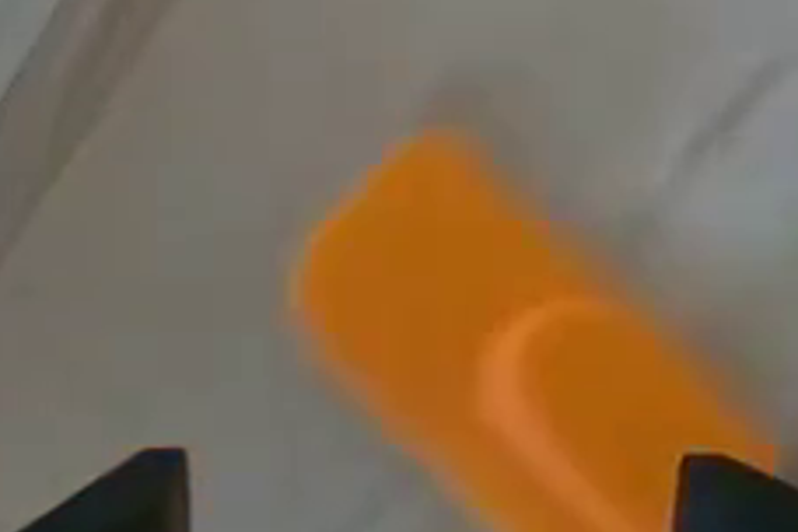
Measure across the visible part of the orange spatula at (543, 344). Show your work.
Actual size ≈ 3.1 cm
Edge pixels: (428, 466), (607, 278)
Size in the image = √((607 − 428)² + (466 − 278)²) = 260 px
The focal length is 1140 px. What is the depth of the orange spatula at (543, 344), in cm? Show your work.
Distance = focal length × actual size / size in the image = 1140 × 3.1 / 260 = 13.6 cm
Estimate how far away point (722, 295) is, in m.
0.14
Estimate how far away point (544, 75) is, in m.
0.14
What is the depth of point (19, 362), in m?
0.15
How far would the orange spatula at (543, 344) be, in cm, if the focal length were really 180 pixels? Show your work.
Distance = focal length × actual size / size in the image = 180 × 3.1 / 260 = 2.1 cm
